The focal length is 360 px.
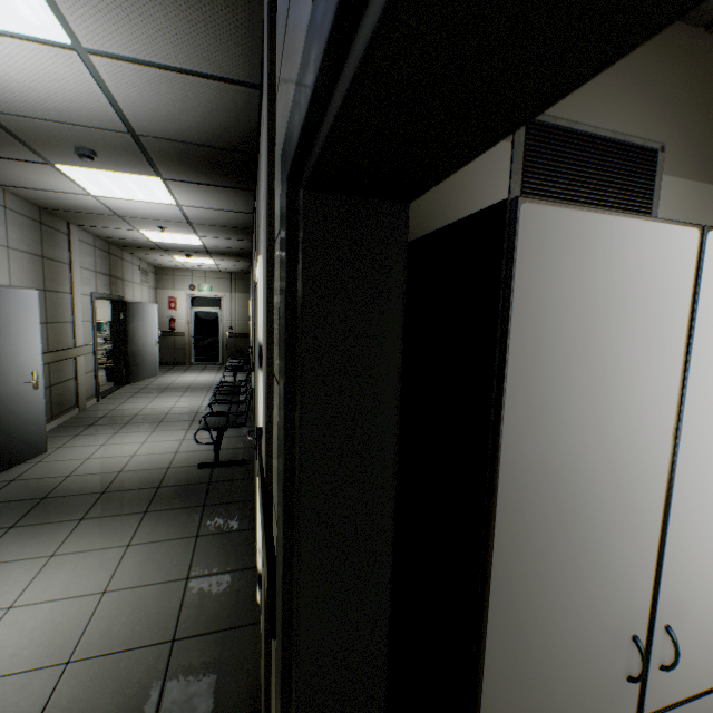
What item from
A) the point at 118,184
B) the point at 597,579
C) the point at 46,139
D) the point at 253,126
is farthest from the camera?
the point at 118,184

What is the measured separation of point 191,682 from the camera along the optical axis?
70.6 inches

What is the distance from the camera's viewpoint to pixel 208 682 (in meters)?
1.80

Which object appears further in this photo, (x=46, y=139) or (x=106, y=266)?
(x=106, y=266)

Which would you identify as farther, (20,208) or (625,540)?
(20,208)

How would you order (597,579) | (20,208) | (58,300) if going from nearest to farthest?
(597,579), (20,208), (58,300)

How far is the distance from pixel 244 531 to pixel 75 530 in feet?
4.59

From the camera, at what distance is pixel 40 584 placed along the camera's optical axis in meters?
2.39

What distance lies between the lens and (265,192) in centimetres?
138

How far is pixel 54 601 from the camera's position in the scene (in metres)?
2.26

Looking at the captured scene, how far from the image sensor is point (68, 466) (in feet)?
13.8

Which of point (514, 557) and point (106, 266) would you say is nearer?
point (514, 557)

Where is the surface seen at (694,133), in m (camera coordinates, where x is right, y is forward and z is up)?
(1.70, 1.80, 1.13)

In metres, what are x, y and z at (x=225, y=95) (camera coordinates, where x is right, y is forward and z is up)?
(-0.87, 2.37, 1.74)

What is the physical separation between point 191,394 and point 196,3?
7482 millimetres

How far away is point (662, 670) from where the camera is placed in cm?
110

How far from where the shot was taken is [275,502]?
128 centimetres

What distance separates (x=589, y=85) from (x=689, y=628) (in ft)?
6.95

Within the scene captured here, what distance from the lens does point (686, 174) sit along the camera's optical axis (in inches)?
71.3

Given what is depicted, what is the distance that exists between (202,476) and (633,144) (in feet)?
14.9

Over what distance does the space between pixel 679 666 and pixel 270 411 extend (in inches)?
62.6

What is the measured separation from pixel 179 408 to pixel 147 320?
12.9ft

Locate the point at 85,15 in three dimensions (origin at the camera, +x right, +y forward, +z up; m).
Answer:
(-1.34, 1.76, 1.69)
